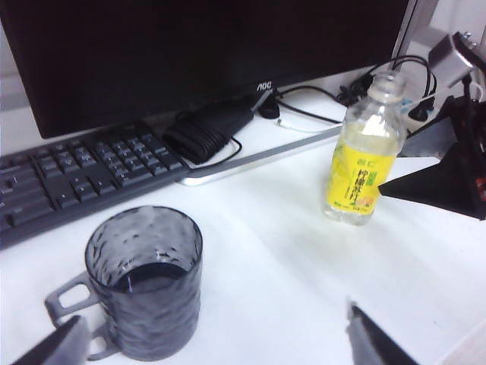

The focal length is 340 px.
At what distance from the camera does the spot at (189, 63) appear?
380 mm
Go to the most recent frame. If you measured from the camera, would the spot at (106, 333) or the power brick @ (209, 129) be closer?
the spot at (106, 333)
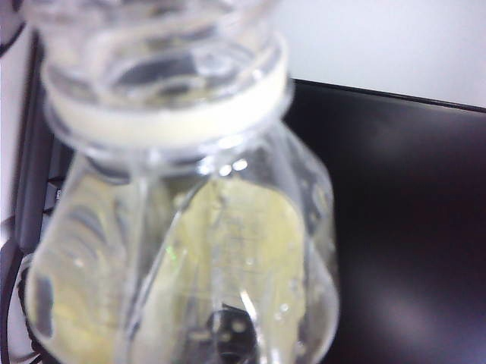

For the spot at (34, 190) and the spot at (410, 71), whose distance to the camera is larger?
the spot at (410, 71)
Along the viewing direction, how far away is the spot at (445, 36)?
318 mm
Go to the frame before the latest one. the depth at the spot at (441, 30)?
734 mm
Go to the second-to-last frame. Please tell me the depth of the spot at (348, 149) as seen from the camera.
331 mm
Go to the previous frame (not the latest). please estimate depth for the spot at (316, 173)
475 mm
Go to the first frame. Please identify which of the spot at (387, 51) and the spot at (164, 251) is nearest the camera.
the spot at (164, 251)
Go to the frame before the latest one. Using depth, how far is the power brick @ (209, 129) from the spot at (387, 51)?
330 mm
